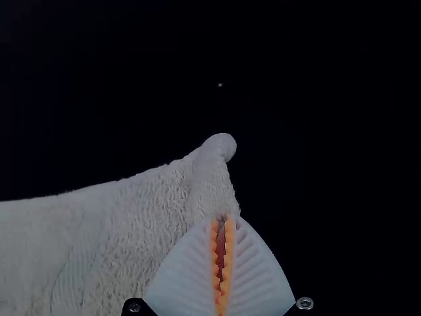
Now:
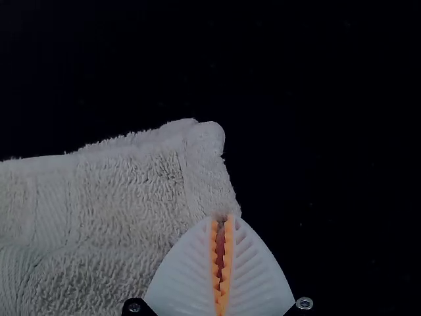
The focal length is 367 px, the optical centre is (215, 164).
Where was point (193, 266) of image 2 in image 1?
moved
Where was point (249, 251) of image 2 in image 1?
moved
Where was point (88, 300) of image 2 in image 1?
out of view
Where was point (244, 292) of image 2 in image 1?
moved
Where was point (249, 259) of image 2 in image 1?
moved
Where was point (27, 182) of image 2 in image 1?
out of view
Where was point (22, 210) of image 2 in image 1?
out of view
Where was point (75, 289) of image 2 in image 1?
out of view
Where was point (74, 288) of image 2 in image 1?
out of view
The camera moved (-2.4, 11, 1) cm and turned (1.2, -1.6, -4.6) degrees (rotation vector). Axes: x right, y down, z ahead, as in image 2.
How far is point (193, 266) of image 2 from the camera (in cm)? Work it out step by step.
Match in image 1: it moved, so can't triangulate
Depth ≈ 10.6 cm
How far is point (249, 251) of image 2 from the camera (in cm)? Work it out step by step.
Match in image 1: it moved, so can't triangulate
Depth ≈ 10.9 cm
